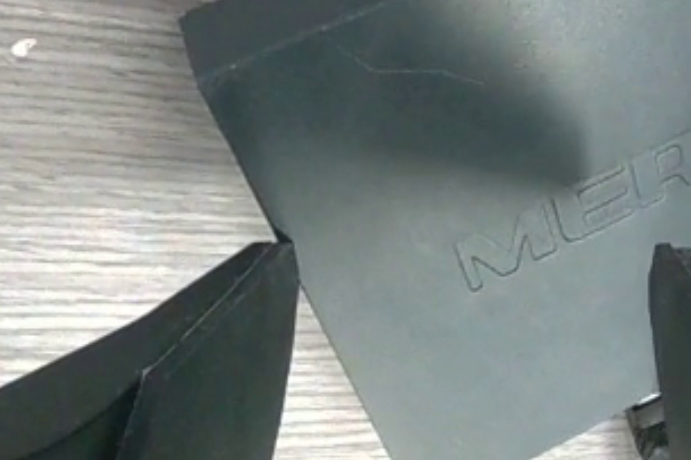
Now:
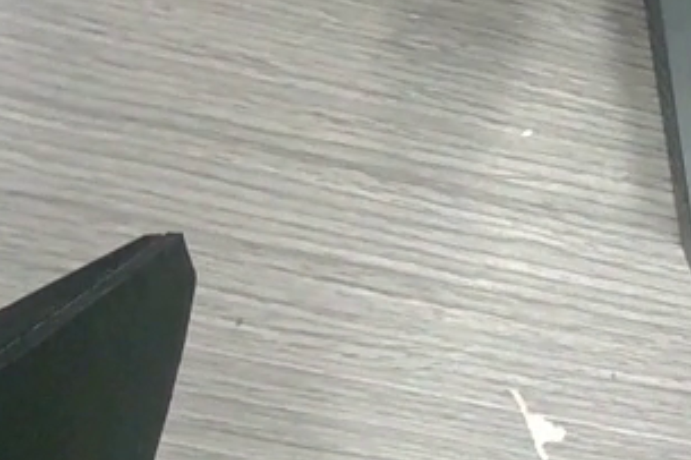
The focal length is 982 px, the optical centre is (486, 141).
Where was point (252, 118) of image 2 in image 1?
out of view
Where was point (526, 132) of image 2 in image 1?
[159, 269]
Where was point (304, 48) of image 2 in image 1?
out of view
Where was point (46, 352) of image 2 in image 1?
on the gripper
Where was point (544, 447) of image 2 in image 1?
out of view
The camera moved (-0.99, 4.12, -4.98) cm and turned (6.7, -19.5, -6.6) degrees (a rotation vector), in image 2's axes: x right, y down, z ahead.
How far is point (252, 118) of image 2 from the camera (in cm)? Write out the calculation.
Same point in image 1: out of view, so can't triangulate
Depth ≈ 22.4 cm
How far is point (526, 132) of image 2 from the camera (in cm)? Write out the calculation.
Same point in image 1: (159, 269)
Lens distortion: small
Corrected for the turn = (159, 269) rotated by (-6.7, 19.5, 6.6) degrees = (483, 360)
Shift in y = 360 − 132 = 228 px
Pixels from centre = 360 − 141 = 219 px
Depth = (focal length × move down − pixels from centre × move ahead) ÷ shift = (982 × 4.12 − 219 × (-4.98)) ÷ 228 = (4045.84 − (-1090.62)) ÷ 228 = 5136.46 ÷ 228 = 22.5 cm
